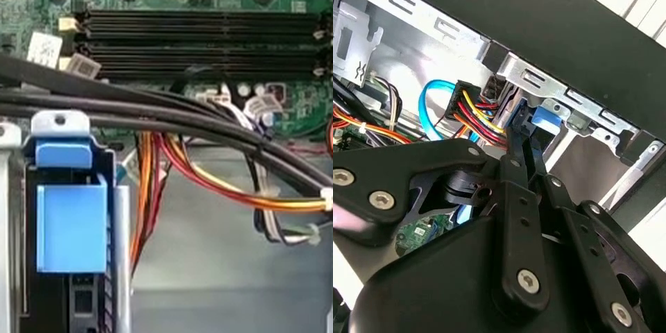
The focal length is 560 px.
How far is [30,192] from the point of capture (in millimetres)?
164

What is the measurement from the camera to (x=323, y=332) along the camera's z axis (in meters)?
0.35

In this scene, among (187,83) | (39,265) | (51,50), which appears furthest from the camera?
(187,83)

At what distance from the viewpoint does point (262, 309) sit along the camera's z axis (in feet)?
1.11

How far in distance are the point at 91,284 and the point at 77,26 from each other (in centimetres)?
17.3

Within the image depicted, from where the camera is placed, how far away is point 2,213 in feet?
0.53

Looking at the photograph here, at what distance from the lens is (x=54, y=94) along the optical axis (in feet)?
0.78

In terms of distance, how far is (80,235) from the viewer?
16.4cm

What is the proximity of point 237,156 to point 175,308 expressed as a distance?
0.10 meters

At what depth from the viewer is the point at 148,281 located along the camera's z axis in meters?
0.33

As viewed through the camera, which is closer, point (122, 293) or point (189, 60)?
point (122, 293)

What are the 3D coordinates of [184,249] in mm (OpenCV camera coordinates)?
(10, 49, 332)

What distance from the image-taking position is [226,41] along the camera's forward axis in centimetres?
32.3

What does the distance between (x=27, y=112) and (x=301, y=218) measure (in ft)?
0.62

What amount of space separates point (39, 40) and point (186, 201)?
0.14 metres

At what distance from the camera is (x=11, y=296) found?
16.3 cm

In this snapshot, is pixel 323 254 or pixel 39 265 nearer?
pixel 39 265

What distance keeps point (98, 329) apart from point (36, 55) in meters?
0.12

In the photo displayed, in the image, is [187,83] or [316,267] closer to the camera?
[187,83]

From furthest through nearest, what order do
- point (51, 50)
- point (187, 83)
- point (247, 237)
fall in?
point (247, 237) > point (187, 83) > point (51, 50)

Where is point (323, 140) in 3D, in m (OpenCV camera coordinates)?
(0.087, -0.013, 0.337)

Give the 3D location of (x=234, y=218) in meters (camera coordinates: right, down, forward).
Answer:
(0.039, 0.032, 0.342)

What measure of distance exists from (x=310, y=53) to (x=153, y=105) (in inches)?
4.91
